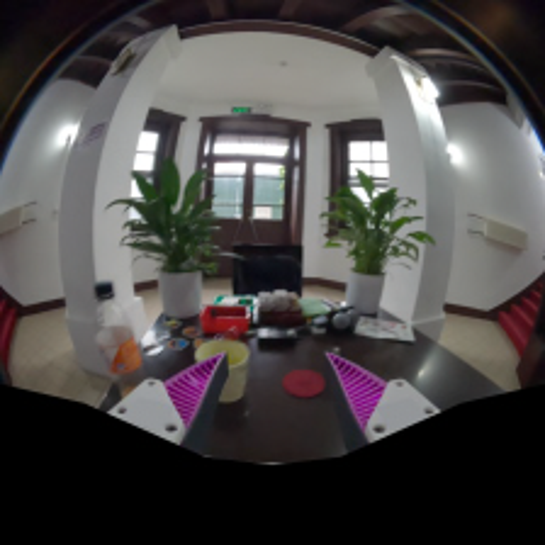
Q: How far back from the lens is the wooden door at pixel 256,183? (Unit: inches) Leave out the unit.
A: 141.1
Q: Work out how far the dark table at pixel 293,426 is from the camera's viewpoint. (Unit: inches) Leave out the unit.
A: 7.9
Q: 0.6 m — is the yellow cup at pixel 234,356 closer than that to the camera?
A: yes
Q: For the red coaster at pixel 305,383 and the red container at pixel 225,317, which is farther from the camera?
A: red container
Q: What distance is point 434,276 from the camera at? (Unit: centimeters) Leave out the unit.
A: 103.5
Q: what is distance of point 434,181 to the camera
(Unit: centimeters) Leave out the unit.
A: 93.7
